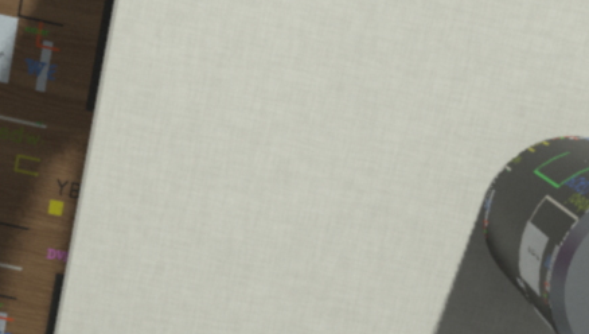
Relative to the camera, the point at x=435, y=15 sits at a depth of 432 millimeters.
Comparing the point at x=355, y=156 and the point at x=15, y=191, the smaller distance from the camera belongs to the point at x=355, y=156.
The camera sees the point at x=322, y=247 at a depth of 449 millimeters.
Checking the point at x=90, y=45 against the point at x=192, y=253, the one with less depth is the point at x=192, y=253.
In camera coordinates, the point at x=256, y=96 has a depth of 435 millimeters.
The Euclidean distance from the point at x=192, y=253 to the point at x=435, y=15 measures 151 millimeters.
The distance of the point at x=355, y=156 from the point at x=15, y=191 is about 796 millimeters.
